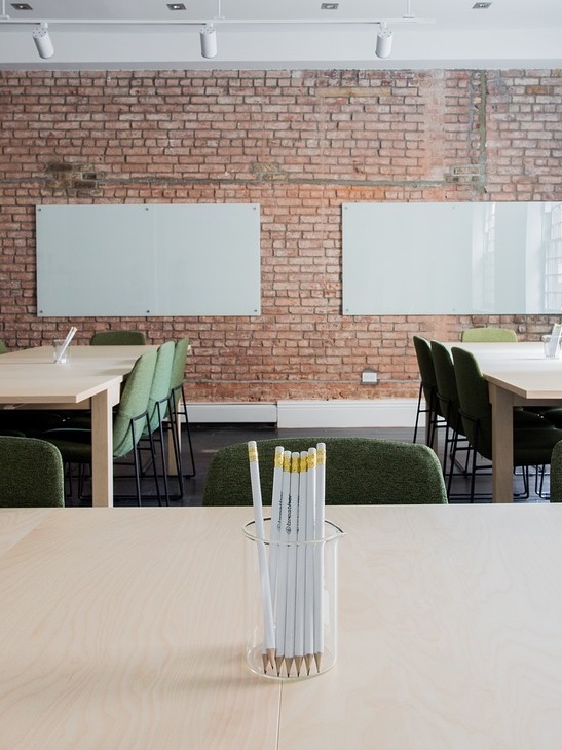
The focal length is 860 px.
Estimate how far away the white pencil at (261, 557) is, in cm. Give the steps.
Edges: (253, 440), (270, 664)
True size across the view ~ 23.9 cm
Size in pixels = sqrt((270 - 253)**2 + (664 - 440)**2) = 225 px
Distance = focal length * true size / size in pixels = 860 * 23.9 / 225 = 91.4 cm
